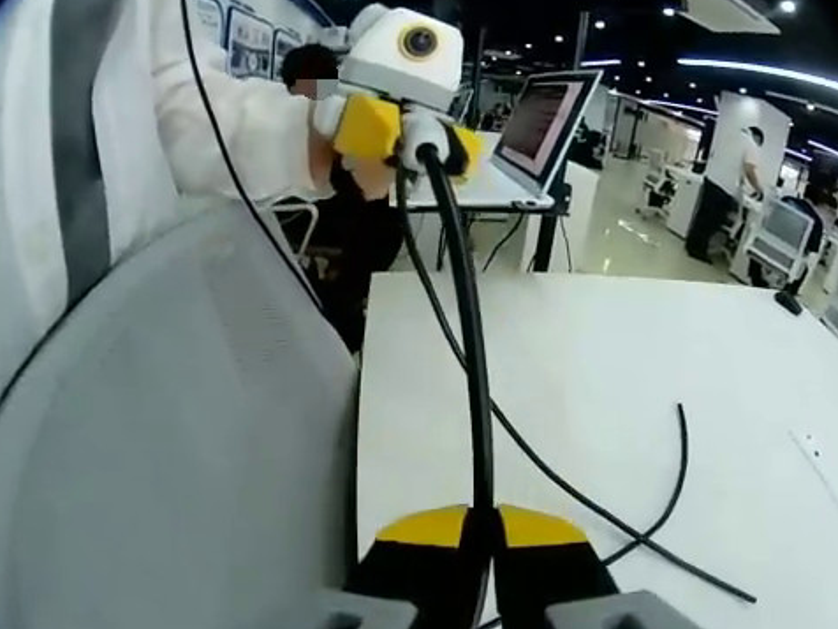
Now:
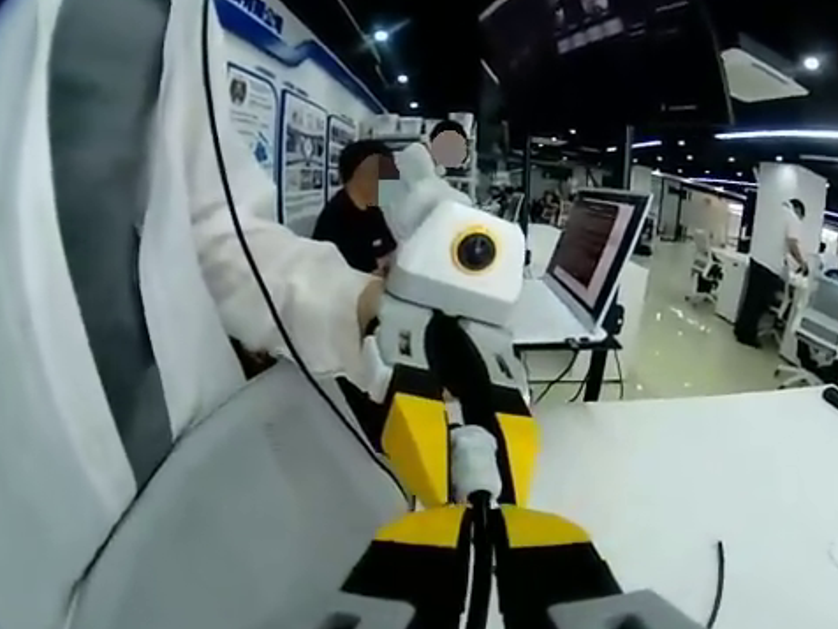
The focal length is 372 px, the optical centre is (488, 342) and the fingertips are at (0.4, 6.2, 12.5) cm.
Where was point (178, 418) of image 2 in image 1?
[118, 241]
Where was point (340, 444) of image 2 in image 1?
[281, 290]
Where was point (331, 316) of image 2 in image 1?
[280, 133]
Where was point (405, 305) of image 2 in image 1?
[353, 87]
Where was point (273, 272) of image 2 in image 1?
[224, 102]
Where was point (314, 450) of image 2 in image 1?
[254, 290]
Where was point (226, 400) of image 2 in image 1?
[167, 231]
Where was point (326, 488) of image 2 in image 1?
[265, 332]
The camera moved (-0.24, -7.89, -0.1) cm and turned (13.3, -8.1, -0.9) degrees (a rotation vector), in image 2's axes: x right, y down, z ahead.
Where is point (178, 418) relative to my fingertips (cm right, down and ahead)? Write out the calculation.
In image 1: (118, 241)
Lens distortion: too large to triangulate
Estimated depth ≈ 18.0 cm
Right of the camera ≈ -20.7 cm
Down from the camera ≈ 5.1 cm
Offset = (right, down, depth) - fingertips = (-20.7, 5.1, 18.0) - (0.4, 6.2, 12.5) = (-21.1, -1.1, 5.5) cm
Between the fingers? no
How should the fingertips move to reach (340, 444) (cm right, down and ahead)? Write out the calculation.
In image 1: (281, 290)
Lens distortion: too large to triangulate
Estimated depth ≈ 34.3 cm
Right of the camera ≈ -14.8 cm
Down from the camera ≈ 10.3 cm
Offset = (right, down, depth) - fingertips = (-14.8, 10.3, 34.3) - (0.4, 6.2, 12.5) = (-15.2, 4.1, 21.8) cm
Between the fingers? no
